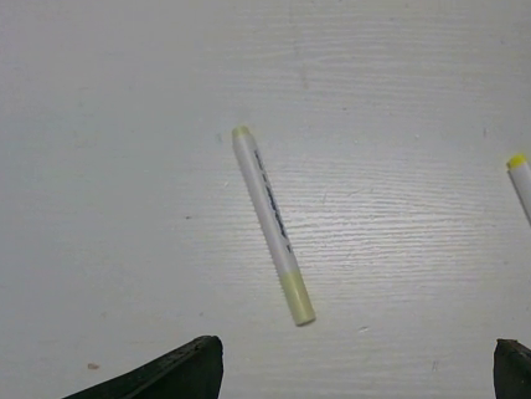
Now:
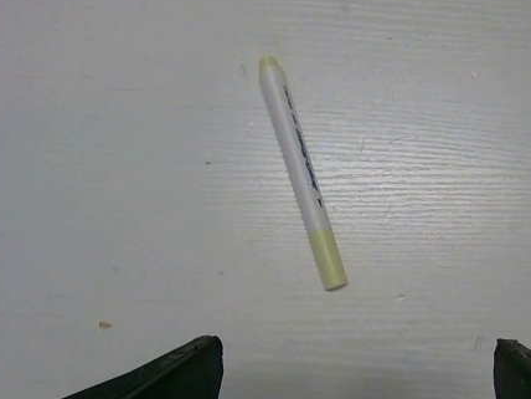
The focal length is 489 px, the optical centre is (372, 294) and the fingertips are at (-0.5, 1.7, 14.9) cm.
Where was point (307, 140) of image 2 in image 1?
[276, 195]
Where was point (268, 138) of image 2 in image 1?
[241, 195]
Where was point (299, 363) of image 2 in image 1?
[274, 393]
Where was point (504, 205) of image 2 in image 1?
[450, 245]
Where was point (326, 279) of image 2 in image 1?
[297, 315]
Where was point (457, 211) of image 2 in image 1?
[409, 252]
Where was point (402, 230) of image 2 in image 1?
[362, 270]
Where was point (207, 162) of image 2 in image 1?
[186, 217]
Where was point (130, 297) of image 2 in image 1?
[117, 340]
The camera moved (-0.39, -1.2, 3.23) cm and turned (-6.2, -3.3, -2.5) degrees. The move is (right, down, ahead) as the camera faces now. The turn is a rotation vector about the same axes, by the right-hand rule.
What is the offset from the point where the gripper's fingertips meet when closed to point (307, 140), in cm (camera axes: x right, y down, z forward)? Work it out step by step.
Match in image 1: (276, 195)
Lens distortion: small
With the camera's turn undone = (276, 195) rotated by (6.2, 3.3, 2.5) degrees = (308, 136)
Parallax in y = 136 − 140 = -4 px, too small to triangulate
Depth by eye ≈ 25.7 cm
Right of the camera = (x − centre x) × depth / focal length = (307 − 372) × 25.7 / 489 = -3.4 cm
Down from the camera = (y − centre y) × depth / focal length = (140 − 294) × 25.7 / 489 = -8.1 cm
Offset = (right, down, depth) − fingertips = (-3.4, -8.1, 25.7) − (-0.5, 1.7, 14.9) = (-2.9, -9.8, 10.8) cm
Between the fingers? no
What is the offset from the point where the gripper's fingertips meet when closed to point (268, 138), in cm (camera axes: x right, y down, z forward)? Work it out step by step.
Match in image 1: (241, 195)
Lens distortion: small
With the camera's turn undone = (241, 195) rotated by (6.2, 3.3, 2.5) degrees = (273, 135)
Parallax in x = 273 − 268 = 5 px, too small to triangulate
Depth by eye ≈ 25.6 cm
Right of the camera = (x − centre x) × depth / focal length = (268 − 372) × 25.6 / 489 = -5.4 cm
Down from the camera = (y − centre y) × depth / focal length = (138 − 294) × 25.6 / 489 = -8.2 cm
Offset = (right, down, depth) − fingertips = (-5.4, -8.2, 25.6) − (-0.5, 1.7, 14.9) = (-4.9, -9.9, 10.7) cm
Between the fingers? no
